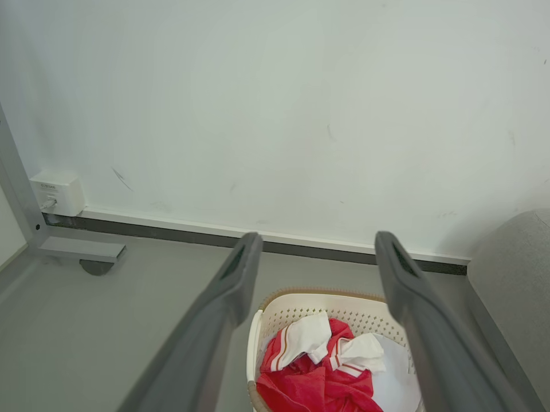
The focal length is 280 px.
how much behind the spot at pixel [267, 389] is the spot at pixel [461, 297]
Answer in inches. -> 13.3 inches.
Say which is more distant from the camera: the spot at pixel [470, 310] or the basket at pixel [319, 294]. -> The farther one is the spot at pixel [470, 310].
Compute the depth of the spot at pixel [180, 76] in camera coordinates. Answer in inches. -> Its depth is about 23.2 inches.
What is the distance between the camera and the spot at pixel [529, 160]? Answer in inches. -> I'd estimate 23.8 inches.
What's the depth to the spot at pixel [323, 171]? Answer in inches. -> Its depth is about 26.4 inches.
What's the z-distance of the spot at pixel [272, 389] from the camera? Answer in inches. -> Around 15.1 inches.
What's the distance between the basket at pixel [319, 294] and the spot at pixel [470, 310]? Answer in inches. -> They're about 18.2 inches apart.
